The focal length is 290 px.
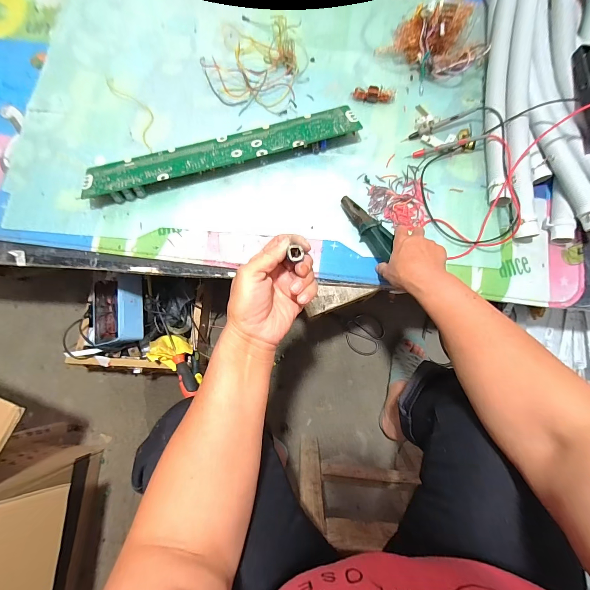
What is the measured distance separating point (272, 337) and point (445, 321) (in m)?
0.20

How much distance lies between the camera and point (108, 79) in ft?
1.89

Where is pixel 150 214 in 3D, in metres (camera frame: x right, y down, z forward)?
(-0.263, -0.148, 0.532)

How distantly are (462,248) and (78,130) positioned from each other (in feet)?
2.45

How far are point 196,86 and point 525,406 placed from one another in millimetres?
717

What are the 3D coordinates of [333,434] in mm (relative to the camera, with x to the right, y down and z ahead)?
(95, 341, 723)

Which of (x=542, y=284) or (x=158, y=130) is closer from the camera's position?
(x=542, y=284)

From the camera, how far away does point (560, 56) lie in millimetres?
488

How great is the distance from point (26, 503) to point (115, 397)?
27.6 cm

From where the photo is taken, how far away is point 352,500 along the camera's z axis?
0.70 m

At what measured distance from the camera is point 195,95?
0.57 meters

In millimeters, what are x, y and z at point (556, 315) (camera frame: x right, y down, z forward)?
(568, 43, 628)

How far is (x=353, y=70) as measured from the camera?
568 mm

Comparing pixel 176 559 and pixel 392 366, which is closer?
pixel 176 559

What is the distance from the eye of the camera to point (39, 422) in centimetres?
73.3

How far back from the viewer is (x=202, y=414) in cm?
27.9

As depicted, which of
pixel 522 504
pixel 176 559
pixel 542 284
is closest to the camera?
pixel 176 559

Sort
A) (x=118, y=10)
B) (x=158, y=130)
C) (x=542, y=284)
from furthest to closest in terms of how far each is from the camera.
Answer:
(x=118, y=10), (x=158, y=130), (x=542, y=284)

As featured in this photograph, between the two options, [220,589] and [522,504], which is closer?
[220,589]

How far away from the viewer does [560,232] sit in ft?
1.64

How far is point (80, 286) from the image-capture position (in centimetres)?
81.3

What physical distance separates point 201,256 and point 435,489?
18.91 inches

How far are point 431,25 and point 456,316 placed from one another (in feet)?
1.78
